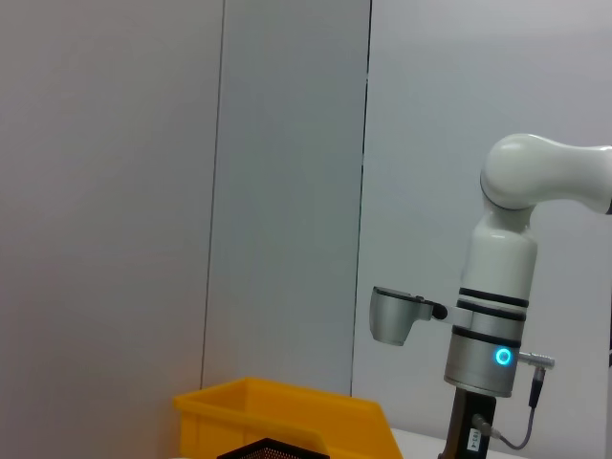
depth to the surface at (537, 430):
91 cm
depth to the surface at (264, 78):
79 cm
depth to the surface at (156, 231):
63 cm
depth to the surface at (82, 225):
55 cm
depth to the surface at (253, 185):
77 cm
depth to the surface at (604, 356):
88 cm
